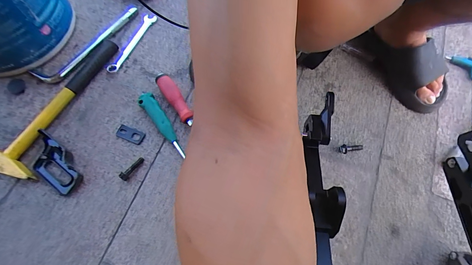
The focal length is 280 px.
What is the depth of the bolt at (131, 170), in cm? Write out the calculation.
Edge pixels: (142, 157), (121, 179)
True size parallel to the image plane ~ 5.5 cm
Apparent size = sqrt((142 - 121)**2 + (179 - 157)**2) = 30 px
Distance = focal length * true size / apparent size = 280 * 5.5 / 30 = 51.3 cm
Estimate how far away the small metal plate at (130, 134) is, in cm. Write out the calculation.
Edge pixels: (117, 129), (143, 140)
True size parallel to the image plane ~ 5.3 cm
Apparent size = sqrt((143 - 117)**2 + (140 - 129)**2) = 28 px
Distance = focal length * true size / apparent size = 280 * 5.3 / 28 = 53.0 cm
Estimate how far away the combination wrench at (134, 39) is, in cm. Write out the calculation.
Edge pixels: (153, 14), (111, 73)
True size parallel to the image plane ~ 15.8 cm
Apparent size = sqrt((153 - 111)**2 + (73 - 14)**2) = 72 px
Distance = focal length * true size / apparent size = 280 * 15.8 / 72 = 61.4 cm
